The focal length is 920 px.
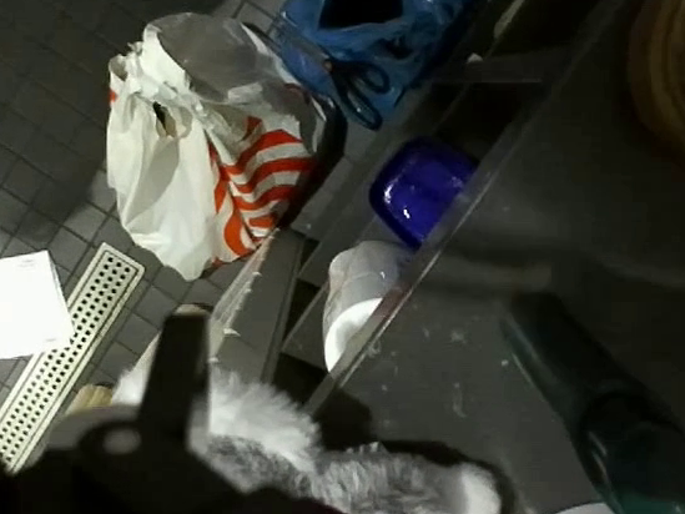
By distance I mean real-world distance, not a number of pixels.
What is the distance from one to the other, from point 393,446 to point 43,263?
978mm

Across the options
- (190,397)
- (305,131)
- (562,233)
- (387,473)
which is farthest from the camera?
(305,131)

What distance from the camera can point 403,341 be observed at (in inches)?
14.28

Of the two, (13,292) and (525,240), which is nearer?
(525,240)

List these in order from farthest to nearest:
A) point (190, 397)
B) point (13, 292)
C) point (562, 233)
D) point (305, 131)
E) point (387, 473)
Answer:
1. point (13, 292)
2. point (305, 131)
3. point (562, 233)
4. point (387, 473)
5. point (190, 397)

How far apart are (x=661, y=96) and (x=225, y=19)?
2.979ft

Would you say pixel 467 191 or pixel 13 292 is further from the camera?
pixel 13 292

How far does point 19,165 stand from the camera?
48.48 inches

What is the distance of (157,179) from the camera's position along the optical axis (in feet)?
3.680

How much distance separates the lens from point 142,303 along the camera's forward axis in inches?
50.12

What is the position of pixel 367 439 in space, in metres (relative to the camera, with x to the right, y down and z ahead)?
(0.010, 0.073, 0.369)

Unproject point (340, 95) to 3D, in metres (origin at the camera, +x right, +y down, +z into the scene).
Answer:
(-0.005, -0.214, 1.212)

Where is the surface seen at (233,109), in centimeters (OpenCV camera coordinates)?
(-12.0, -16.3, 100.1)

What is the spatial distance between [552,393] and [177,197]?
3.025ft

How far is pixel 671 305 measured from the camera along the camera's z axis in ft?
1.172

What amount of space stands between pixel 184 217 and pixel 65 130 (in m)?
0.218

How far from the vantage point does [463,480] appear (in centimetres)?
35.4

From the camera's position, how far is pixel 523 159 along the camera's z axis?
348mm

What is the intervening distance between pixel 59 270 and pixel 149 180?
0.798 ft

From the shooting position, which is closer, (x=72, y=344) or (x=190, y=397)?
(x=190, y=397)

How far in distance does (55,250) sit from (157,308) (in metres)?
0.163

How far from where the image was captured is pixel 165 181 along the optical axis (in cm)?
113.8

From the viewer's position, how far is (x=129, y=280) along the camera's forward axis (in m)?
1.264
